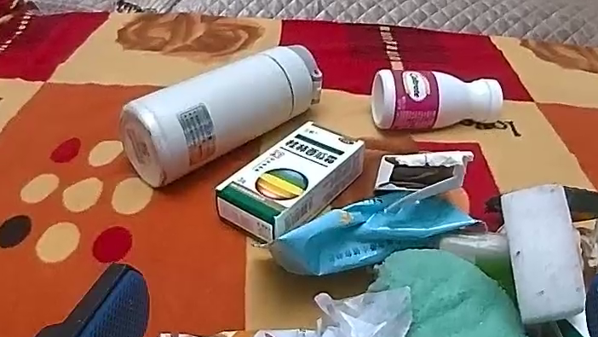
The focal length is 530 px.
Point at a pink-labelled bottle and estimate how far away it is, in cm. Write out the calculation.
Pixel: (435, 99)
Edge pixels: (436, 130), (437, 71)
Size in pixels = sqrt((437 - 436)^2 + (130 - 71)^2) = 59 px
Real size ≈ 4.9 cm
Distance = focal length * real size / size in pixels = 530 * 4.9 / 59 = 44.0 cm
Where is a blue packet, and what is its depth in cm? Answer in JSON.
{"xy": [367, 238], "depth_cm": 27.2}
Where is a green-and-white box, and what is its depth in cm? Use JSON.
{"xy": [290, 178], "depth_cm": 33.5}
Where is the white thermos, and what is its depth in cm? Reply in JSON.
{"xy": [218, 114], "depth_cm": 36.3}
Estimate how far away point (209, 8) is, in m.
1.163
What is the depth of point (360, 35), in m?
0.630
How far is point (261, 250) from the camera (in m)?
0.316
